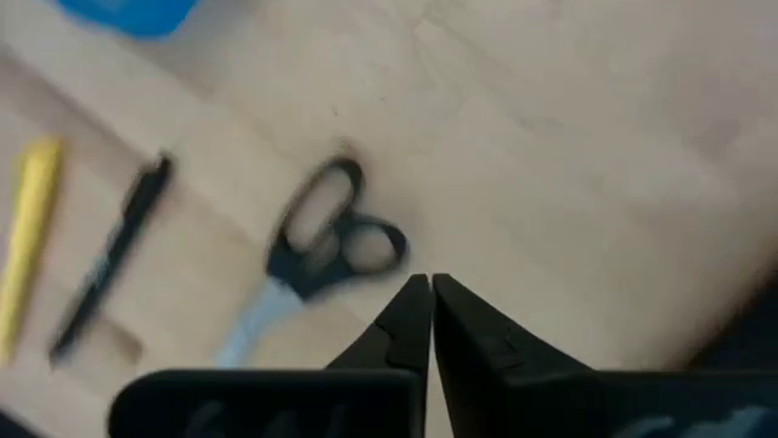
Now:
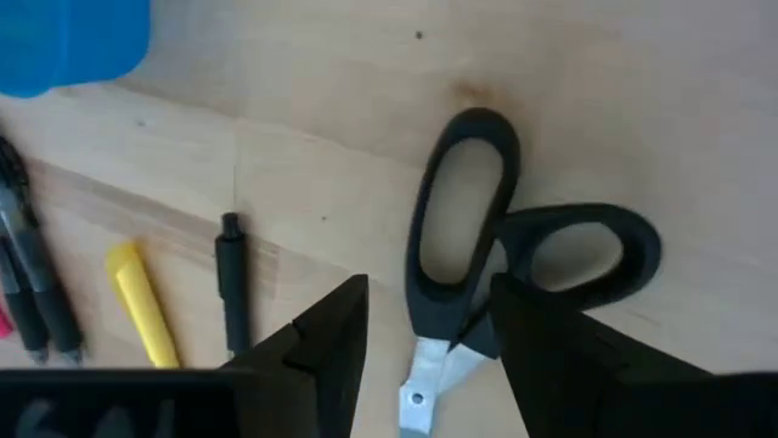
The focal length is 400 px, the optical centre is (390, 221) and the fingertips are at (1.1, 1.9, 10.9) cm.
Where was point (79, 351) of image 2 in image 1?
out of view
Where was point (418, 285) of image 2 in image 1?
[283, 248]
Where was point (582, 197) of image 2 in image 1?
[382, 220]
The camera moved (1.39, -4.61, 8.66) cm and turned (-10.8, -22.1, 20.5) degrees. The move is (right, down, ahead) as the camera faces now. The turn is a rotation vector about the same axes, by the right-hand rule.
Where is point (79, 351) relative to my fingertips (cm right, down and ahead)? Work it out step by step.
Same point in image 1: out of view, so can't triangulate
Depth ≈ 22.3 cm
Right of the camera ≈ -17.5 cm
Down from the camera ≈ 7.3 cm
Offset = (right, down, depth) - fingertips = (-17.5, 7.3, 22.3) - (1.1, 1.9, 10.9) = (-18.6, 5.4, 11.4) cm
Would closing now pinch that exact spot? no
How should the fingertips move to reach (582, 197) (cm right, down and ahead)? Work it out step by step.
Same point in image 1: (382, 220)
Lens distortion: small
Corrected for the turn = (382, 220) rotated by (10.8, 22.1, -20.5) degrees = (527, 115)
Disparity in y = 115 - 197 = -82 px
Pixels from centre = 115 - 221 = -106 px
Depth = (focal length * move down - pixels from centre * move ahead) / disparity = (400 * (-4.61) - (-106) * 8.66) / (-82) = (-1844 - (-917.96)) / (-82) = -926.04 / (-82) = 11.3 cm
Right of the camera = (x - centre x) * depth / focal length = (582 - 390) * 11.3 / 400 = 5.4 cm
Down from the camera = (y - centre y) * depth / focal length = (197 - 221) * 11.3 / 400 = -0.7 cm
Offset = (right, down, depth) - fingertips = (5.4, -0.7, 11.3) - (1.1, 1.9, 10.9) = (4.3, -2.6, 0.4) cm
Would closing now pinch that exact spot? no
